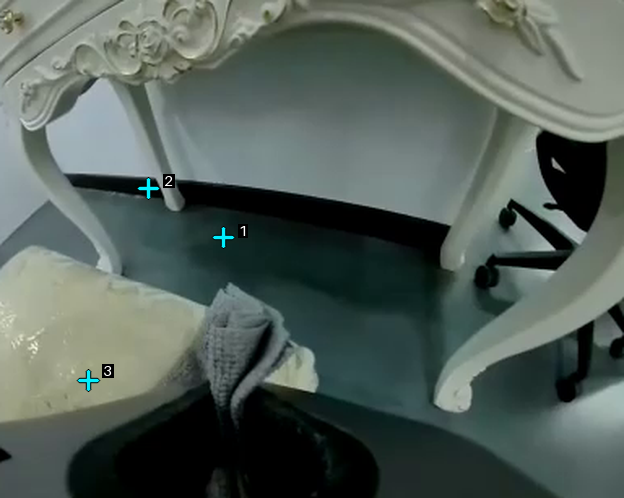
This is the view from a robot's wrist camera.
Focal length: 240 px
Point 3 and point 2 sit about 102.6 cm from each other.
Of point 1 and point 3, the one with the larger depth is point 1.
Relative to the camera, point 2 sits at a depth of 87.5 cm.
